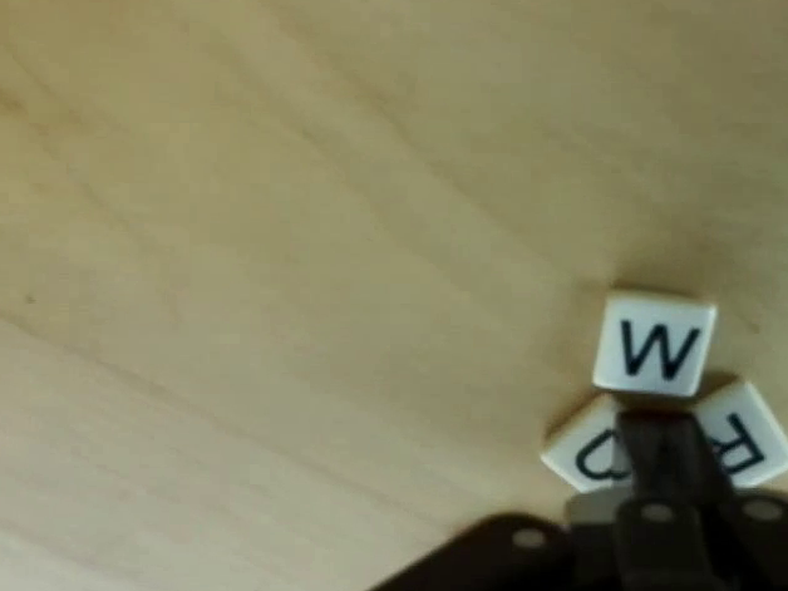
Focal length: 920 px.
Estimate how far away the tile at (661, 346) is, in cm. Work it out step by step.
Actual span: about 1.9 cm
Opposite edges: (601, 335), (707, 355)
Apparent span = sqrt((707 - 601)^2 + (355 - 335)^2) = 108 px
Depth = focal length * actual span / apparent span = 920 * 1.9 / 108 = 16.2 cm
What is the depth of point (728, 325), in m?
0.161
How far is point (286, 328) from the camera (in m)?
0.167
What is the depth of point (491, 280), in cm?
16.0
